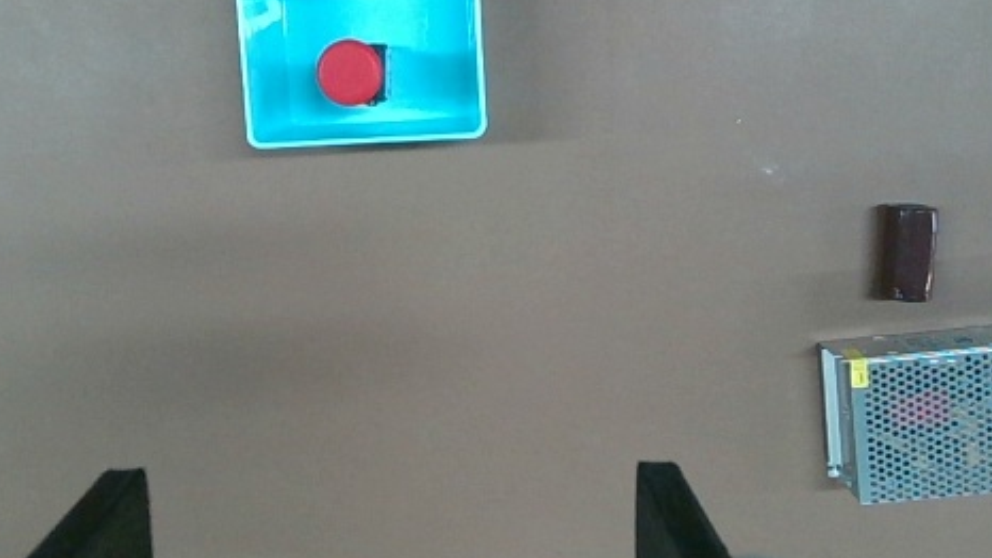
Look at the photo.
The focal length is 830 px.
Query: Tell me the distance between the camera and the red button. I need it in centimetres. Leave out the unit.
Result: 45.4
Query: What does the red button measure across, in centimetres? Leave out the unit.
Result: 3.7
